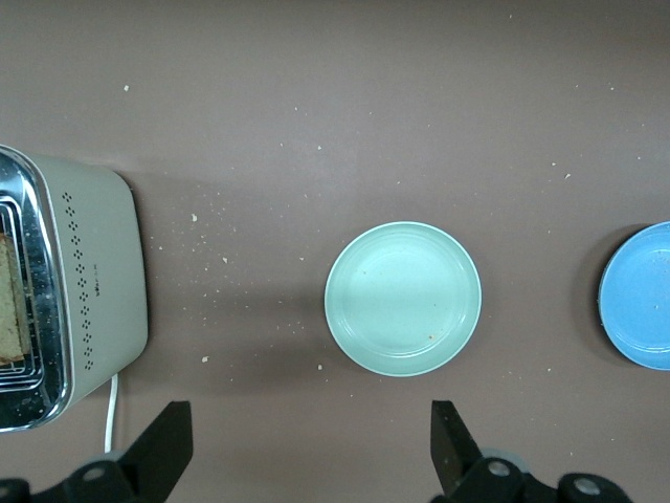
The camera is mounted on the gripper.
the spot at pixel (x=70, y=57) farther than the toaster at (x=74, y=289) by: 12.9 centimetres
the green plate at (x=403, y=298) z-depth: 52.8 centimetres
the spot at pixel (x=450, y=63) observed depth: 50.5 centimetres
